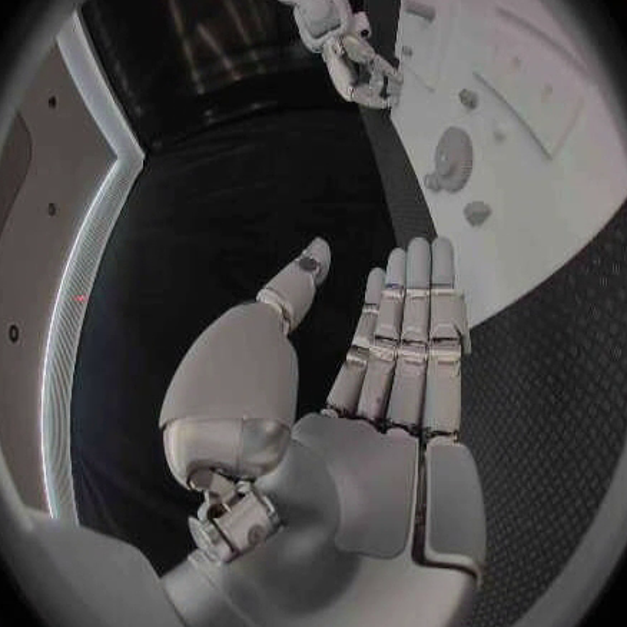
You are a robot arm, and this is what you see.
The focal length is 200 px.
### What is the depth value of pixel (351, 234)?
a. 1.226 metres b. 1.999 metres c. 0.752 metres
c

### Can you tell if the gear at pixel (453, 155) is closer to the camera than pixel (208, 245)?
a. Yes b. No
a

### Tell me if pixel (142, 302) is farther away than pixel (278, 99).
a. Yes b. No
b

### Does pixel (381, 146) appear deeper in the image than pixel (214, 301)?
a. Yes b. No
b

### Tell me how far into the scene pixel (192, 212) sits, measured from the camera.
a. 0.878 metres b. 0.250 metres c. 0.468 metres
a

